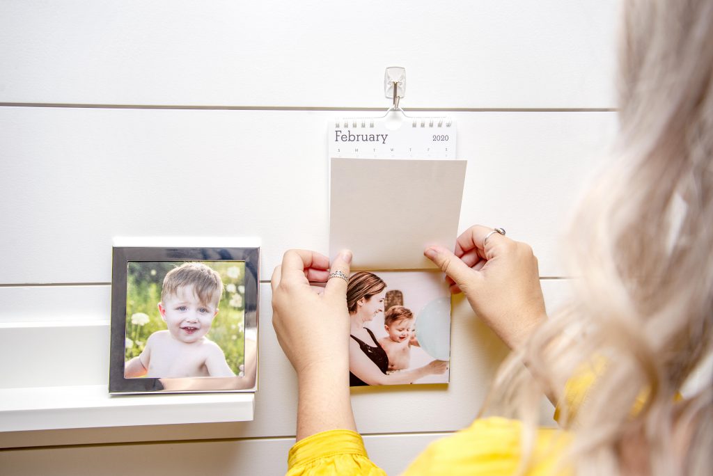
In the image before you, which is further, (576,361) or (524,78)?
(524,78)

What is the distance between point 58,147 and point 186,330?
0.86 ft

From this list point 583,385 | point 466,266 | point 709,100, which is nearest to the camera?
point 709,100

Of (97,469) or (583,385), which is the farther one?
(97,469)

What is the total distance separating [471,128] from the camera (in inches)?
22.5

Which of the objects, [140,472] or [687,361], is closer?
[687,361]

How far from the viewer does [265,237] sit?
563 mm

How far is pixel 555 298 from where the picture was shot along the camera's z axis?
23.4 inches

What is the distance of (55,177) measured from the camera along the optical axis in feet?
1.77

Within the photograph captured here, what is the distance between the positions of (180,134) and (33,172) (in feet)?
0.58

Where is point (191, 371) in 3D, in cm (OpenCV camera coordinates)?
(-19, 16, 54)

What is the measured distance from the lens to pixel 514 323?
20.7 inches

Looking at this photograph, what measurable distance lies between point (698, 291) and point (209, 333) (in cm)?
47

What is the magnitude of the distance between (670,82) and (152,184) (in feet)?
1.68

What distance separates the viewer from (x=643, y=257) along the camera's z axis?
276 millimetres

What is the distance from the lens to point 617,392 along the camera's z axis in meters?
0.27

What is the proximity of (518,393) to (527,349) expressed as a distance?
5 centimetres

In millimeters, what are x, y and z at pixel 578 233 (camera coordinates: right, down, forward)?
(138, -3, 283)

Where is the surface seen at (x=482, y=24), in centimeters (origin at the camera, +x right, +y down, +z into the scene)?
(15, -26, 56)

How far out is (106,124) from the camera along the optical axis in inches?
21.2

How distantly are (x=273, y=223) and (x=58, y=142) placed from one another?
0.87 ft

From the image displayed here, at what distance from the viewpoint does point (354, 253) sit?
0.55 metres

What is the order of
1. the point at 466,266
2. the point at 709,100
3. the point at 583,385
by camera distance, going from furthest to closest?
the point at 466,266 > the point at 583,385 > the point at 709,100
